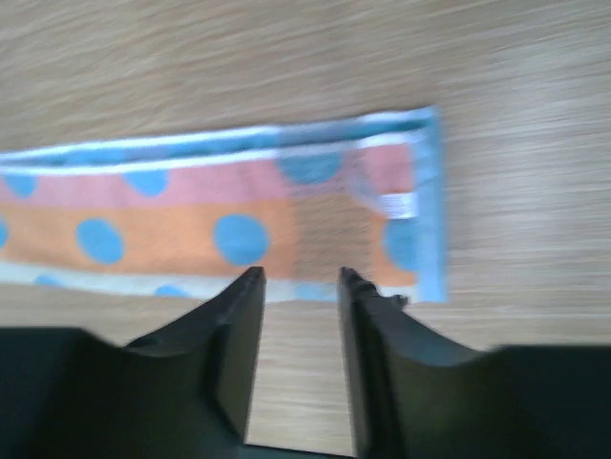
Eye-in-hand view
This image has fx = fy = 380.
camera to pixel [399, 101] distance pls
Pixel [399, 101] is at a depth of 229 millimetres.
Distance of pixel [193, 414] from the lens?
Pixel [193, 414] appears at a camera distance of 62 millimetres.
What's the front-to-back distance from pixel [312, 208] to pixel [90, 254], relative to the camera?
How much farther pixel [90, 254] is than pixel [312, 208] from the camera: 72 millimetres.
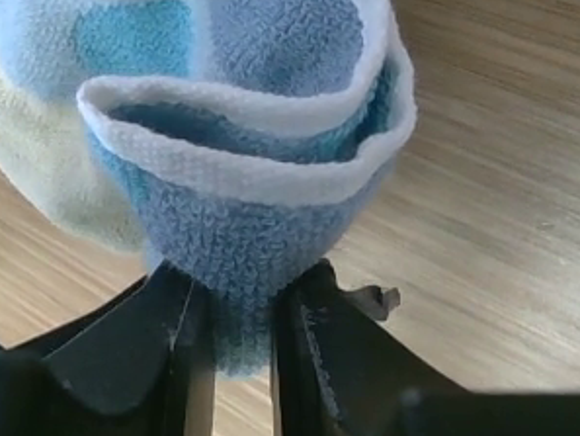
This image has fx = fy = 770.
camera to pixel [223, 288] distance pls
Pixel [223, 288] is at a depth of 115 millimetres.
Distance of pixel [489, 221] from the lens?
Pixel [489, 221] appears at a camera distance of 151 millimetres.
